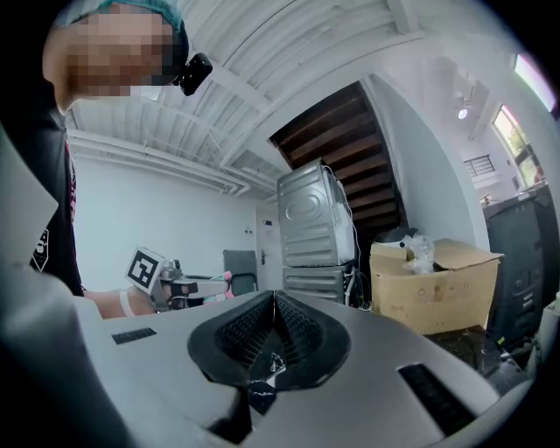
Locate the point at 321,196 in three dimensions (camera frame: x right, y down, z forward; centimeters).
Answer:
(30.8, -19.7, 95.2)

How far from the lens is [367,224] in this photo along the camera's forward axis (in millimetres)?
2119

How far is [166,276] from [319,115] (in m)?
1.841

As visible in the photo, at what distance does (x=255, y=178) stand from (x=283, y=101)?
1295 mm

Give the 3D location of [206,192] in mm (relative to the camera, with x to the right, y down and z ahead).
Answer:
(-1302, -525, 2112)

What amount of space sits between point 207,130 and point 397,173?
2.830 meters

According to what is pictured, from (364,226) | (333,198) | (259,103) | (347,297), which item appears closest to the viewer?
(347,297)

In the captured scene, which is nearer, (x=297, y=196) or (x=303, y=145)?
(x=297, y=196)

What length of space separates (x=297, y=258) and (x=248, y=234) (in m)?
1.756

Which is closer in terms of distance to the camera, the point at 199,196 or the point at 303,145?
the point at 303,145

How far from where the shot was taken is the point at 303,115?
1399mm

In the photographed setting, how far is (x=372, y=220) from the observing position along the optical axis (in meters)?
2.069

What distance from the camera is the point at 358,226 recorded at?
223.5 centimetres

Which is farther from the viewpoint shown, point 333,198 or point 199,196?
point 199,196

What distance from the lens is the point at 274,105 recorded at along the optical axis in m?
1.065

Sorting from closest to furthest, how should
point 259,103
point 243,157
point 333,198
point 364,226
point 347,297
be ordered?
point 347,297 → point 333,198 → point 259,103 → point 243,157 → point 364,226

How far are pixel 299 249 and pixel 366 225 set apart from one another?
5.925ft

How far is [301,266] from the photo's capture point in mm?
994

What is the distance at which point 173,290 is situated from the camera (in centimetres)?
18.7

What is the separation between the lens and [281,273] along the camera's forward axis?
9.712 feet

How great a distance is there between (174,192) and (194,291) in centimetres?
220.1

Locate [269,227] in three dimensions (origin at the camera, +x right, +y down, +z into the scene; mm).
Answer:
(-242, 119, 3053)

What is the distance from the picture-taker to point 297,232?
1.048 meters
